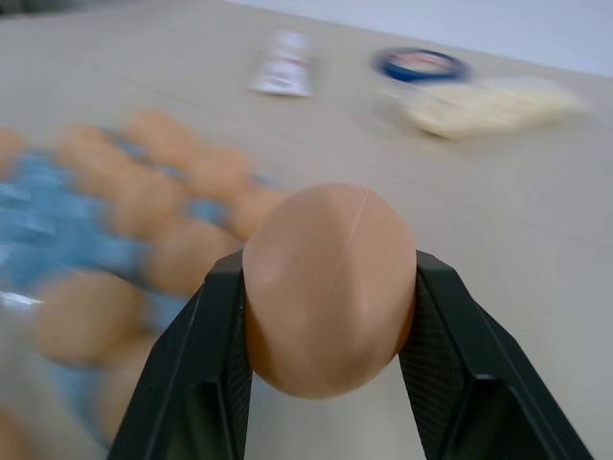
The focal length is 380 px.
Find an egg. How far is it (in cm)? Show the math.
Pixel: (330, 259)
Edges: (325, 185), (336, 395)
Span in the image = √((336 - 325)² + (395 - 185)²) = 210 px
Real span ≈ 4.3 cm
Depth = focal length · real span / span in the image = 380 · 4.3 / 210 = 7.8 cm
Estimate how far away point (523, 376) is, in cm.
5.9
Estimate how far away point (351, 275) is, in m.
0.069
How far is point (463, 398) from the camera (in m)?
0.059
